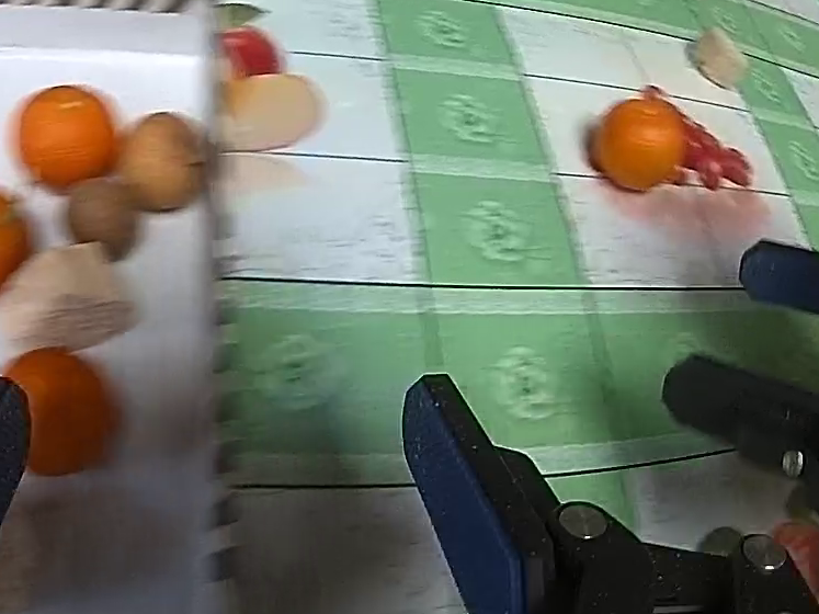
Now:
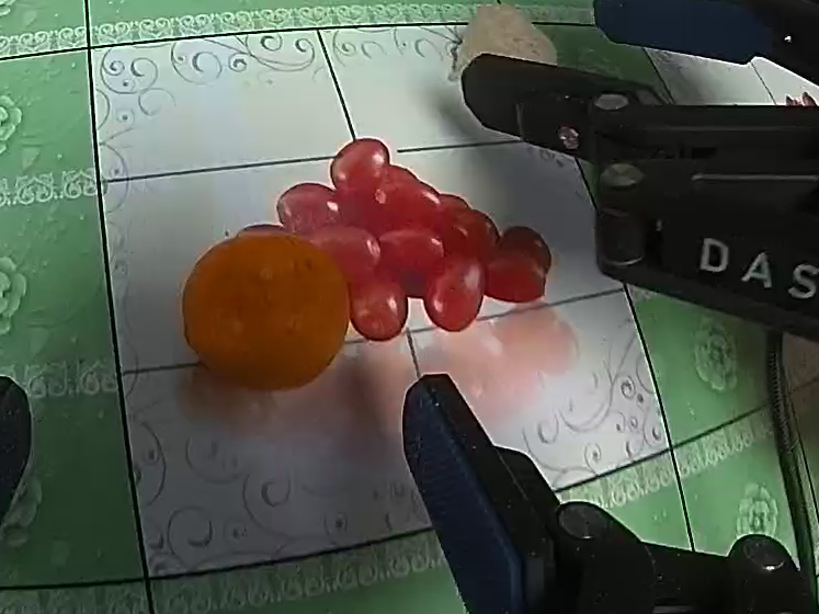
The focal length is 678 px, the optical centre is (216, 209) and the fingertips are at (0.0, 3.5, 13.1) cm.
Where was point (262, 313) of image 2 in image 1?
[652, 132]
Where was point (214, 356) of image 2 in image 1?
[617, 166]
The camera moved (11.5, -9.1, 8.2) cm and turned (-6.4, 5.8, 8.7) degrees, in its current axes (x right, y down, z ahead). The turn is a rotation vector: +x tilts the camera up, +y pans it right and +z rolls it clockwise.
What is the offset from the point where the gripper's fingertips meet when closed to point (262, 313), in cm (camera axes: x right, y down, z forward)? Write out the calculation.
In image 1: (652, 132)
Lens distortion: too large to triangulate
Estimated depth ≈ 12.5 cm
Right of the camera = (x - centre x) * depth / focal length = (262 - 216) * 12.5 / 678 = 0.8 cm
Down from the camera = (y - centre y) * depth / focal length = (313 - 209) * 12.5 / 678 = 1.9 cm
From the fingertips = (right, down, depth) - fingertips = (0.8, 1.9, 12.5) - (0.0, 3.5, 13.1) = (0.8, -1.6, -0.6) cm
Between the fingers? maybe
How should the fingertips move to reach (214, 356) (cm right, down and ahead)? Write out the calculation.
In image 1: (617, 166)
Lens distortion: too large to triangulate
Estimated depth ≈ 13.0 cm
Right of the camera = (x - centre x) * depth / focal length = (214 - 216) * 13.0 / 678 = 0.0 cm
Down from the camera = (y - centre y) * depth / focal length = (356 - 209) * 13.0 / 678 = 2.8 cm
From the fingertips = (right, down, depth) - fingertips = (0.0, 2.8, 13.0) - (0.0, 3.5, 13.1) = (0.0, -0.7, -0.1) cm
Between the fingers? yes
